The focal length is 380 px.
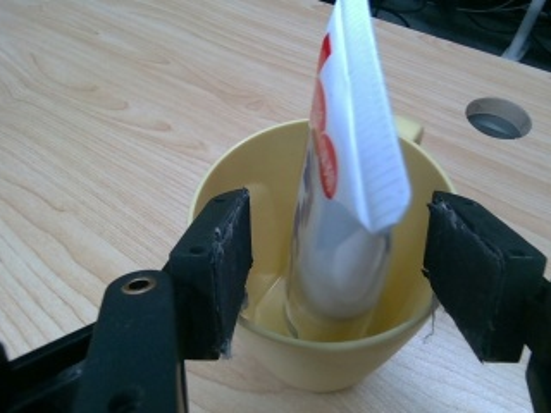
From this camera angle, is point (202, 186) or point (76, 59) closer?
point (202, 186)

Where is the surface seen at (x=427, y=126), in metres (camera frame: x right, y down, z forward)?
(0.117, -0.061, 0.277)

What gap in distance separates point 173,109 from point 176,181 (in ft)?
0.261

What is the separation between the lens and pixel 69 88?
1.109ft

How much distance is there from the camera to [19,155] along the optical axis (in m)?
0.292

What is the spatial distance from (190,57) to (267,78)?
8.1 centimetres

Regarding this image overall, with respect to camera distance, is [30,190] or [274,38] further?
[274,38]

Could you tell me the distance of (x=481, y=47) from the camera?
4.582 feet

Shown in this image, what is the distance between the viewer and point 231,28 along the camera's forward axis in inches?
15.01

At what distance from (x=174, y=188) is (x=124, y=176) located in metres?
0.039

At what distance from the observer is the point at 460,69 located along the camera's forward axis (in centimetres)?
31.6

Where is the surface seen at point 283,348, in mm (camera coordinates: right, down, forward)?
(2, 32, 83)

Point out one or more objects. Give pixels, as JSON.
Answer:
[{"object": "packet", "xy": [350, 162]}]

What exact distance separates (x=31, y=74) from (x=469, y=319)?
15.99 inches

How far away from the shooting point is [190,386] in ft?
0.604

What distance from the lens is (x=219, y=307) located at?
0.076 metres

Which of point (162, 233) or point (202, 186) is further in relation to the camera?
point (162, 233)

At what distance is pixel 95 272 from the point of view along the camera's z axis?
226mm
